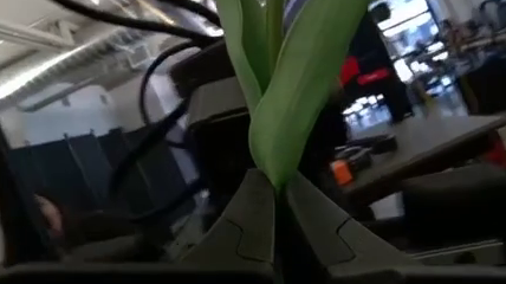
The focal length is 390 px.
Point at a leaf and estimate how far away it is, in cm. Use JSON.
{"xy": [320, 33], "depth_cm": 9.4}
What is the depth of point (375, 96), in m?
1.044
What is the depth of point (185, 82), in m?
0.230
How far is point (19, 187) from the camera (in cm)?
47.1
